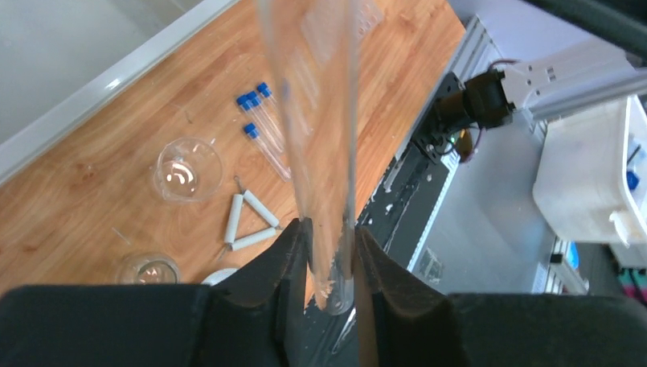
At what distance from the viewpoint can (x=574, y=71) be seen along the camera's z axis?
0.430 meters

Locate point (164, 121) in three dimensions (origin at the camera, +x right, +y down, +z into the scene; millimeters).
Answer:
(-165, -64, 364)

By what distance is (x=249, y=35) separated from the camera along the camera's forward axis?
0.436 meters

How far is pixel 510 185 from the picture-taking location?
741 mm

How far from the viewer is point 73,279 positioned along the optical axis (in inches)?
11.90

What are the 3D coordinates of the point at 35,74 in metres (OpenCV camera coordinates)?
(-0.251, -0.095, 0.306)

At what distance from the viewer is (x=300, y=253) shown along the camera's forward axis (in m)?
0.119

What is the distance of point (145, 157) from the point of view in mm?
349

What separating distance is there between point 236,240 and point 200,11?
229 mm

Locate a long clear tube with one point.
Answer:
(315, 109)

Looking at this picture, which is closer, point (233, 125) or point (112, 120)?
point (112, 120)

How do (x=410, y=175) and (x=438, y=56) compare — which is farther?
(x=438, y=56)

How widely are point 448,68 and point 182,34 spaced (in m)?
0.573

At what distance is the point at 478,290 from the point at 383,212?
0.871 ft

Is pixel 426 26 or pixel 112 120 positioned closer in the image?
pixel 112 120

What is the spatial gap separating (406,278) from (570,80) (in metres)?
0.486

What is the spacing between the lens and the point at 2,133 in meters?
0.288

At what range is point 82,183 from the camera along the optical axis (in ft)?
1.036
